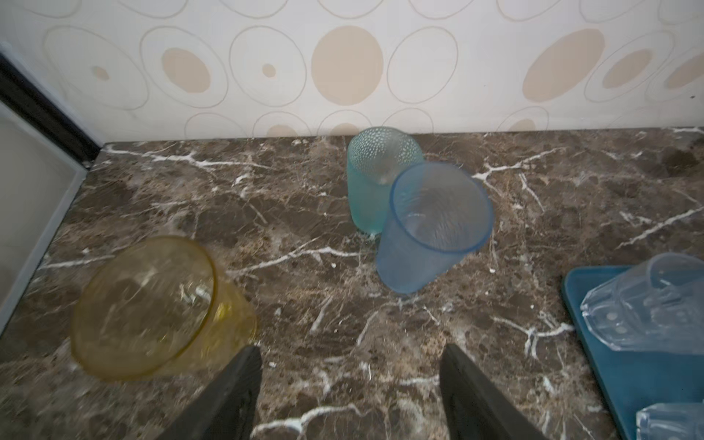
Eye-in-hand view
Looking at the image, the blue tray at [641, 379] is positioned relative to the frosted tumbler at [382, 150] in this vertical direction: down.
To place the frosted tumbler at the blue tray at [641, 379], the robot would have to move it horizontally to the right in the image.
